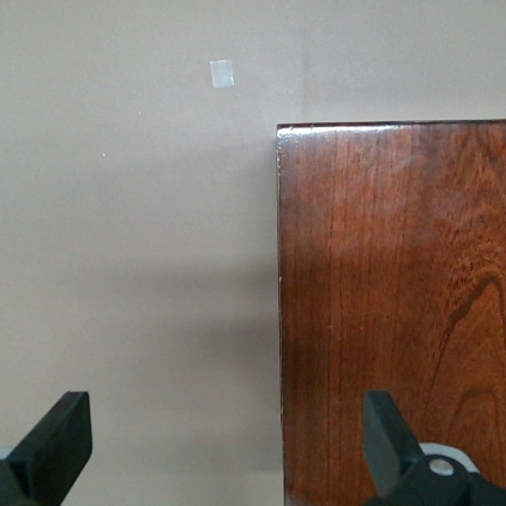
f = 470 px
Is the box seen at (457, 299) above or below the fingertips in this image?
Above
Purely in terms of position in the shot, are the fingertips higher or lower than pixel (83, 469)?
Higher
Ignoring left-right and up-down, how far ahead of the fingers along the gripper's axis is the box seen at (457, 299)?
18.4 centimetres
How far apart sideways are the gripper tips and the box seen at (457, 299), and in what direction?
Right: 16.1 centimetres
